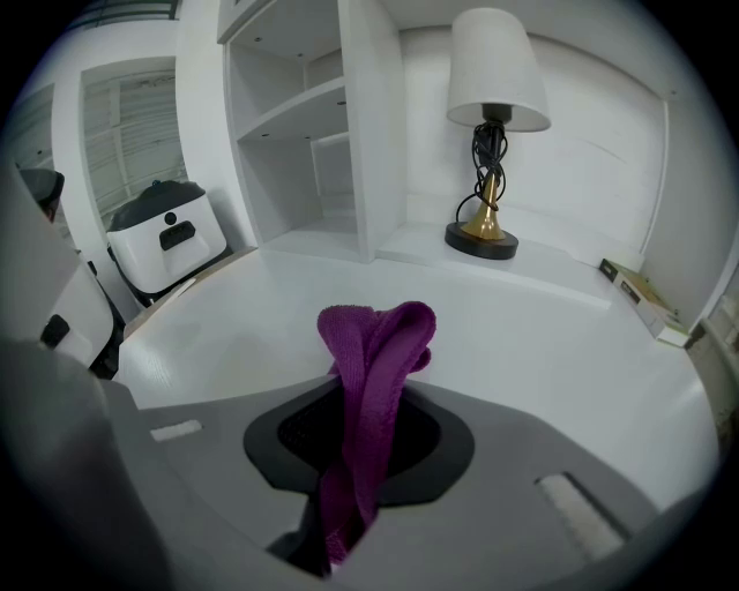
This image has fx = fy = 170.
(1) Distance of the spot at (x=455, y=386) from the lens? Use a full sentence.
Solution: Looking through the camera, the spot at (x=455, y=386) is about 4 in away.
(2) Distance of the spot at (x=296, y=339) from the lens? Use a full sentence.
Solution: Looking through the camera, the spot at (x=296, y=339) is about 6 in away.
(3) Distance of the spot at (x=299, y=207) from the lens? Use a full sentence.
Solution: Looking through the camera, the spot at (x=299, y=207) is about 17 in away.
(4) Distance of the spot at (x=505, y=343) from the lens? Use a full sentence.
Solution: Looking through the camera, the spot at (x=505, y=343) is about 5 in away.
